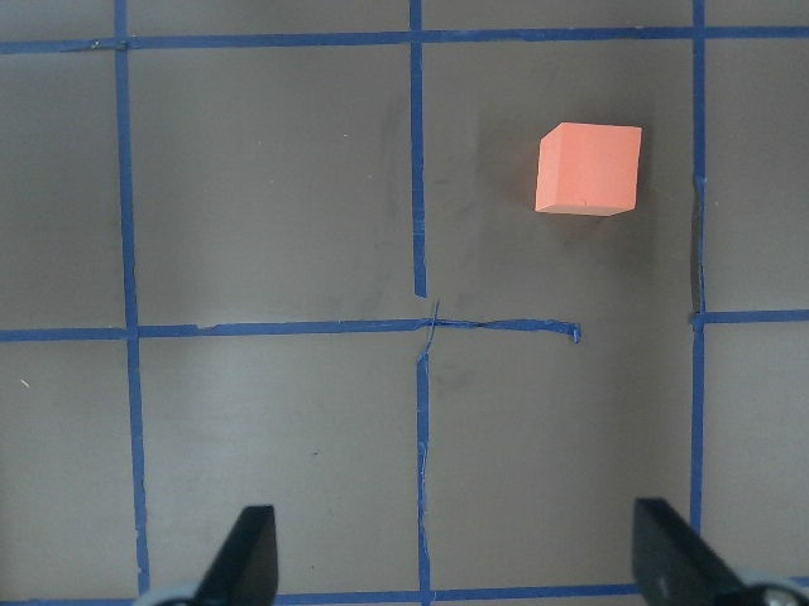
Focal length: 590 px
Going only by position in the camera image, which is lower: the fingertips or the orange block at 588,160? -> The fingertips.
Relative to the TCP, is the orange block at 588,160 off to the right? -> Yes.
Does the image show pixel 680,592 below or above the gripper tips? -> Below.
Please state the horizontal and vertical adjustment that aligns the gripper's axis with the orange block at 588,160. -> Right 11.8 centimetres, up 13.5 centimetres.
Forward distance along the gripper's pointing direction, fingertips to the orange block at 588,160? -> Roughly 28.5 centimetres.
